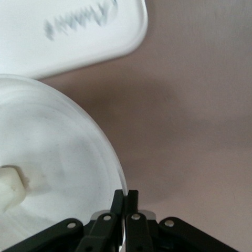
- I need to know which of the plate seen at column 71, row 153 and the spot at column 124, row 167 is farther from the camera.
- The spot at column 124, row 167.
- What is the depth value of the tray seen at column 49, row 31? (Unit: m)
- 0.221m.
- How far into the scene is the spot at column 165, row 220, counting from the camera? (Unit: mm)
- 110mm.
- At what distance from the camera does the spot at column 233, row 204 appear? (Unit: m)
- 0.257m.
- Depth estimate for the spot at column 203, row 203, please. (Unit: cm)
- 26.6cm.
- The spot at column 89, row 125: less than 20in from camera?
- Yes.
